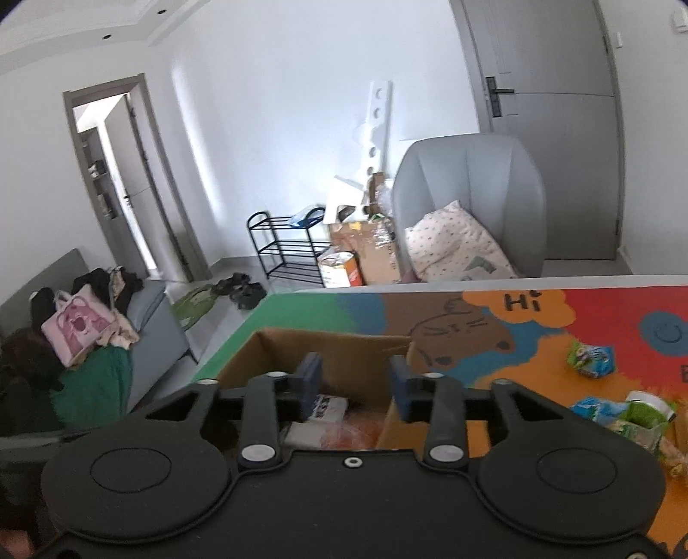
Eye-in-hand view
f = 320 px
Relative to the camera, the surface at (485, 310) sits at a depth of 41 centimetres.
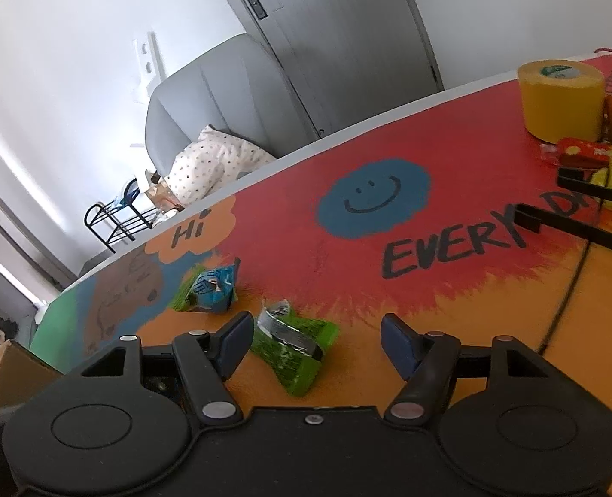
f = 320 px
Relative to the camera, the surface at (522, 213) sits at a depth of 15 centimetres.
